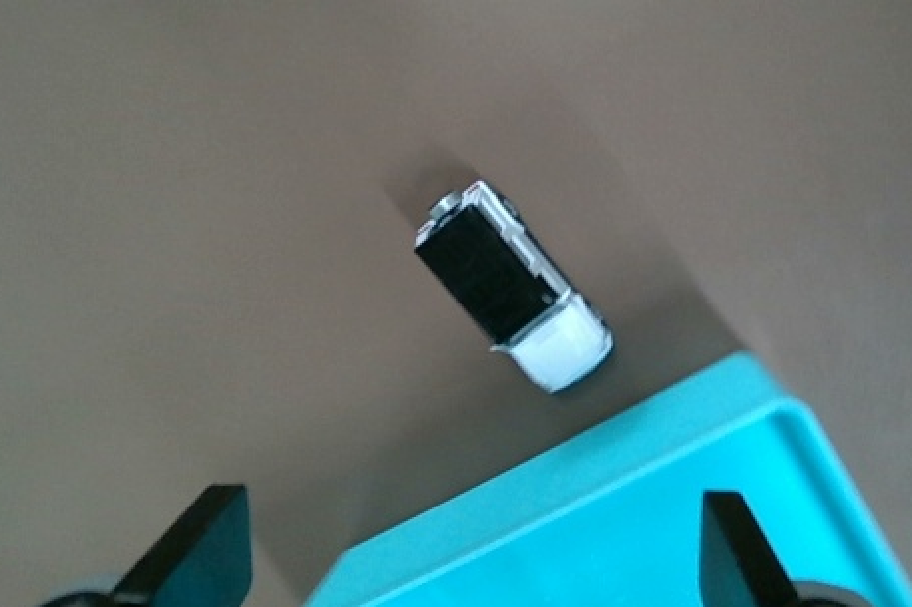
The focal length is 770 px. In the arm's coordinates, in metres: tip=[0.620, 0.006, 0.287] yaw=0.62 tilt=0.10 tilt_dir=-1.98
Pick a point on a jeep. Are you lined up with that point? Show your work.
Jeep: at (510, 285)
Where the gripper would land: (544, 276)
Offset right in the image ~ -0.016 m
Offset up in the image ~ -0.003 m
Image right, in the arm's axes = (cos(yaw), sin(yaw)) = (cos(0.62), sin(0.62)) = (0.814, 0.581)
Image up, in the arm's axes = (-sin(yaw), cos(yaw)) = (-0.581, 0.814)
Move = offset right * image right + offset up * image up = -0.016 * (0.814, 0.581) + (-0.003) * (-0.581, 0.814) = (-0.011, -0.012) m
Target = tip + move = (0.620, 0.006) + (-0.011, -0.012) = (0.609, -0.006) m
Length of the move = sqrt((-0.011)**2 + (-0.012)**2) = 0.016 m
Lined up (within 0.02 m)? 0.016 < 0.02, so yes
